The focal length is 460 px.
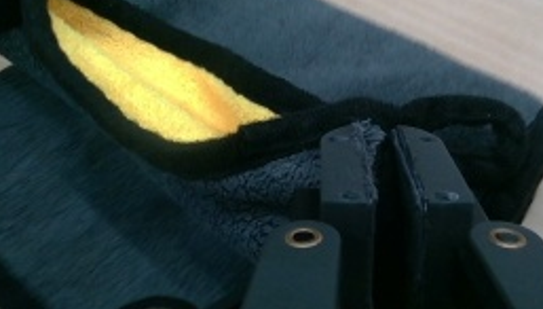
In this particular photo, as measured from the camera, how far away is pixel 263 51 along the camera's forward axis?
178mm

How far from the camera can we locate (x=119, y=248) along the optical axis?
0.14 m

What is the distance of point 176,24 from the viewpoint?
20.0 cm

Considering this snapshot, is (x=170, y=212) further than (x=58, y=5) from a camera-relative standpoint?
No

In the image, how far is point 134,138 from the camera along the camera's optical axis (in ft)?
0.45

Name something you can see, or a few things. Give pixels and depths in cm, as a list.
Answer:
- yellow strip [155,85]: 17.0 cm
- cloth [241,11]: 19.9 cm

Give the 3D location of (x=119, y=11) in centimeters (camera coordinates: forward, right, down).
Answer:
(17.7, -5.5, -5.3)

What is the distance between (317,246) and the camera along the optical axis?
0.07 metres

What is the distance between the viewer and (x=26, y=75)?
19.7cm

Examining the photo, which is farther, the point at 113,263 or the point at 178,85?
the point at 178,85

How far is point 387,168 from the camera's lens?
9.4cm

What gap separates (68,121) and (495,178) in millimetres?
152

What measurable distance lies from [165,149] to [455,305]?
87 mm

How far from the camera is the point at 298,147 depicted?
0.11 meters

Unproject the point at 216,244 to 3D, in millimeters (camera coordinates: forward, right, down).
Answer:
(140, -16, 26)

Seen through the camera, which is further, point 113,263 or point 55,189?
point 55,189
